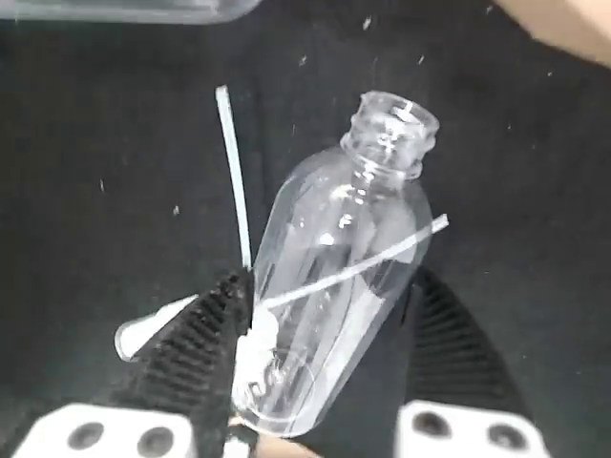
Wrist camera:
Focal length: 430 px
Prompt: I want to know how far pixel <508, 72> is from the camera. Answer in a sentence.
Response: I'd say 13.2 cm.

Prompt: Guess how far pixel <15, 108> is from the lens. Answer in a sentence.
Response: It's 14.7 cm away.

Prompt: Pixel <510, 76> is how far from the camera? Answer in a sentence.
Response: That's 13.2 cm.

